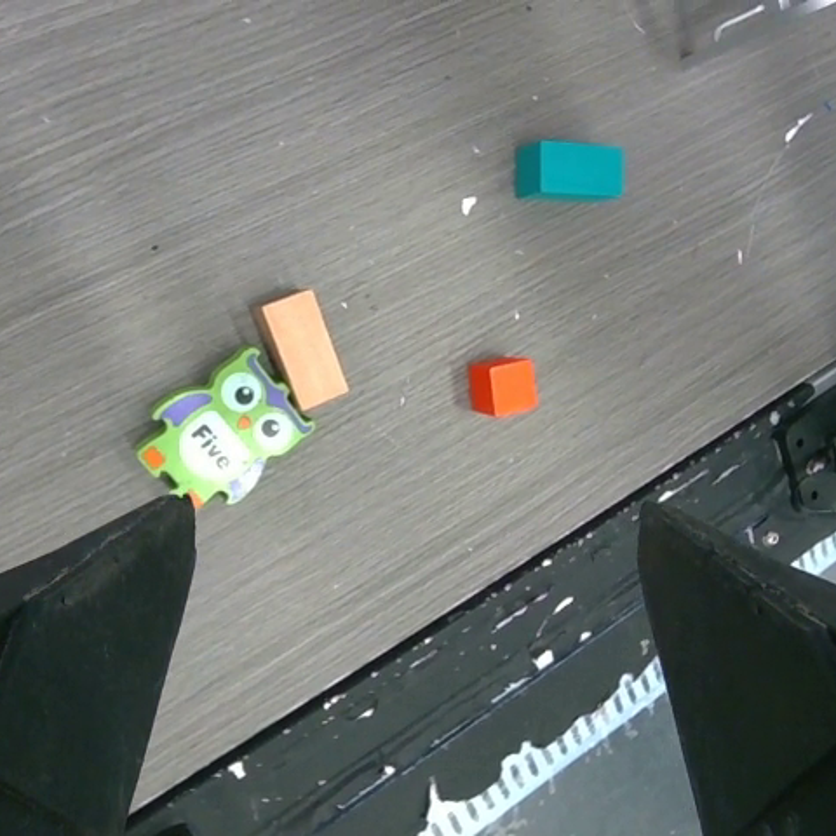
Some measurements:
Placing cropped thumbnails of the red block seen at (500, 385) and the orange block seen at (303, 349) side by side in their original left-to-right order, which would be at the right end, the orange block seen at (303, 349) or the red block seen at (500, 385)?
Answer:
The red block
To grab the orange block seen at (303, 349) from the side while staying clear of the red block seen at (500, 385), approach from its right or left side, camera's view?
Answer:
Left
Which direction in the picture, left or right, would the teal block seen at (568, 169) travel if it were pushed directly toward the gripper?
Answer:
Left
Should someone push the teal block seen at (568, 169) leftward, as the camera sees it, to bring it within the gripper's reach?
Answer:
Yes
